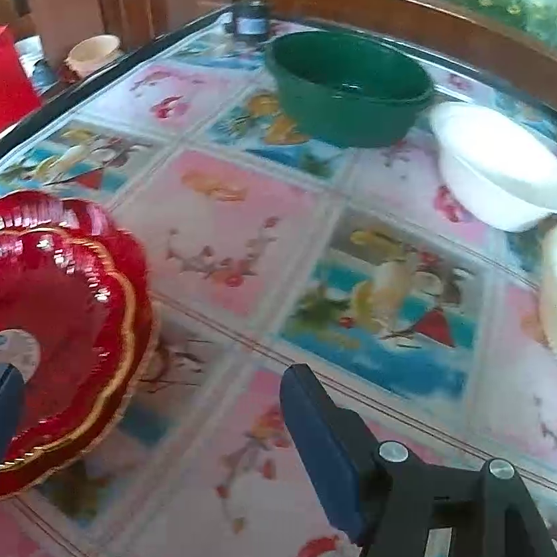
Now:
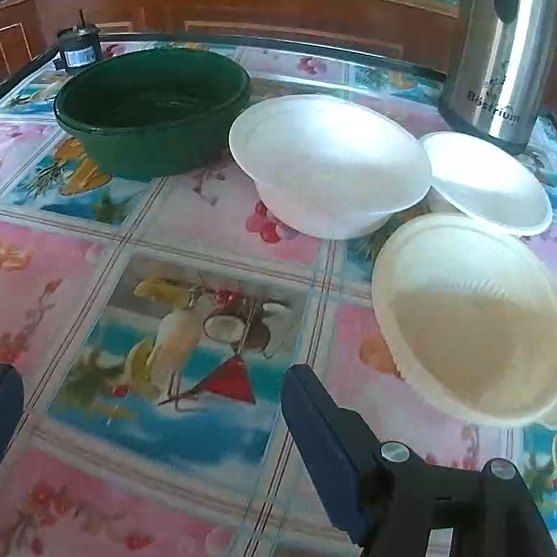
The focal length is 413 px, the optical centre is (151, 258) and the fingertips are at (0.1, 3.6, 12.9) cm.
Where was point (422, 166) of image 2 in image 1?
out of view
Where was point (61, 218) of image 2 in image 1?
[269, 163]
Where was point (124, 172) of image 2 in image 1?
[324, 135]
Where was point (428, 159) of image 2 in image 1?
out of view
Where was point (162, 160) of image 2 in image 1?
[367, 133]
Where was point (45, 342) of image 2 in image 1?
[272, 271]
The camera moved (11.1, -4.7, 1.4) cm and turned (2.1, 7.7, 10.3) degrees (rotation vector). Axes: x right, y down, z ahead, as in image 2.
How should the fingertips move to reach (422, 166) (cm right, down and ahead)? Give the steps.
Match in image 1: out of view, so can't triangulate
Depth by eye ≈ 24.3 cm
Right of the camera ≈ 19.3 cm
Down from the camera ≈ -6.5 cm
Offset = (right, down, depth) - fingertips = (19.3, -6.5, 24.3) - (0.1, 3.6, 12.9) = (19.2, -10.1, 11.4) cm
Would closing now pinch that exact spot? no
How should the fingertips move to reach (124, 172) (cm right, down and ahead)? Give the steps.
Match in image 1: (324, 135)
Lens distortion: too large to triangulate
Depth by eye ≈ 34.1 cm
Right of the camera = (x - centre x) * depth / focal length = (124 - 151) * 34.1 / 413 = -2.2 cm
Down from the camera = (y - centre y) * depth / focal length = (172 - 258) * 34.1 / 413 = -7.1 cm
Offset = (right, down, depth) - fingertips = (-2.2, -7.1, 34.1) - (0.1, 3.6, 12.9) = (-2.3, -10.7, 21.2) cm
Would closing now pinch that exact spot? no
